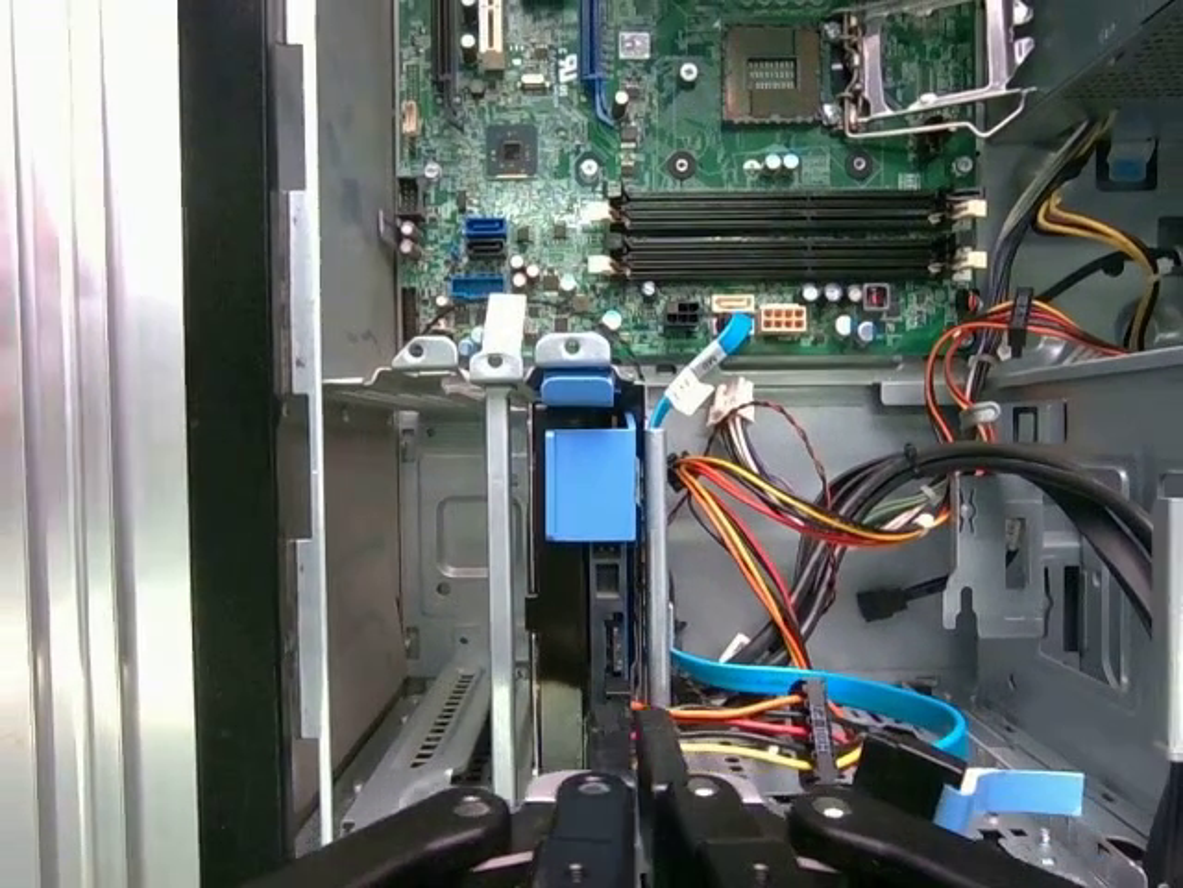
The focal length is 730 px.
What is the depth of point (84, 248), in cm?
32.9
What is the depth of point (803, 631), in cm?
25.8
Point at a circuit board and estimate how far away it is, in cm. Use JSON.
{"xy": [524, 147], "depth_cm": 30.8}
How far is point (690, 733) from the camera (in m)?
0.170
